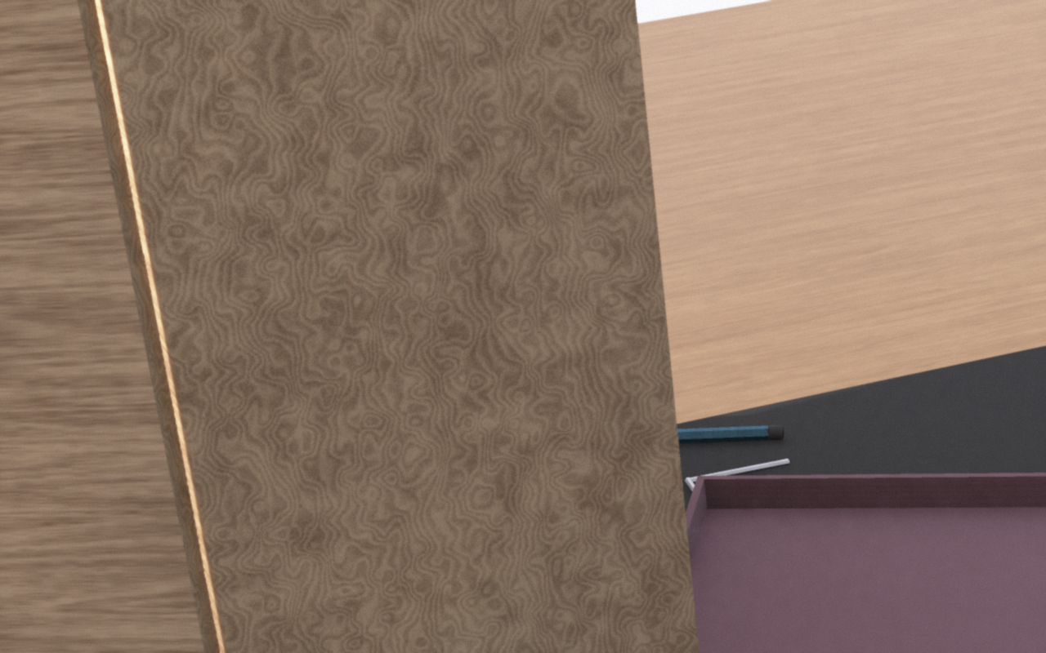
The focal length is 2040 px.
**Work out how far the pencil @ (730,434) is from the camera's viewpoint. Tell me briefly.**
Close to 125.5 cm.

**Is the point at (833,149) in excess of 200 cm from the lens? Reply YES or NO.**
YES

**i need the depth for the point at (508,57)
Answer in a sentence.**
It's about 74.2 cm away.

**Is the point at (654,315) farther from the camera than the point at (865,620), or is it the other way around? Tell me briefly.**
the point at (865,620)

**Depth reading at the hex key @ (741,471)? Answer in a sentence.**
It's about 121.3 cm away.

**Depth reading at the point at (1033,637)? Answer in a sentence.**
Its depth is about 99.7 cm.

